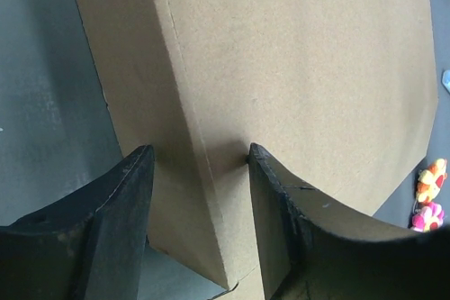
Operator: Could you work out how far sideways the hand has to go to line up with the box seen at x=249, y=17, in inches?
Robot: 0.8 in to the right, more or less.
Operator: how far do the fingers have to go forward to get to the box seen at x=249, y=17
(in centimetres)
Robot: The box seen at x=249, y=17 is 4.1 cm ahead.
